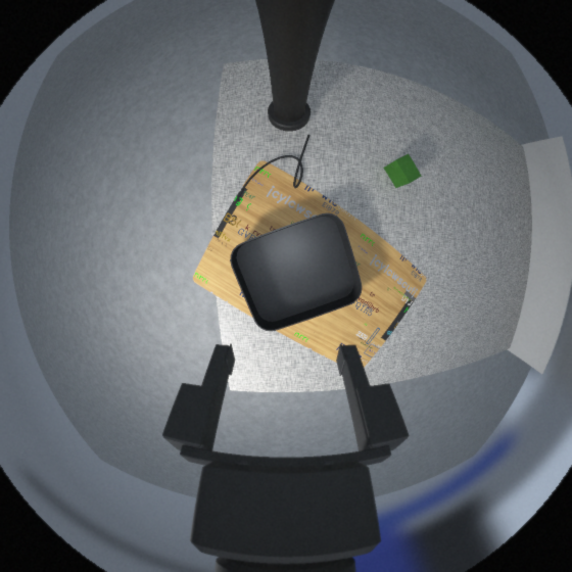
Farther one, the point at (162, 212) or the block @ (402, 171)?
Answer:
point at (162, 212)
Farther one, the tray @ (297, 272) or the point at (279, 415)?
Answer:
point at (279, 415)
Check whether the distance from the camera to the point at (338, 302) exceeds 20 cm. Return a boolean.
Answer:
True
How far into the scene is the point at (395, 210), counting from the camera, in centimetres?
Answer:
39.7
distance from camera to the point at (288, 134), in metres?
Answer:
0.358
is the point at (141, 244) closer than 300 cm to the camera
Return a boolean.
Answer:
True
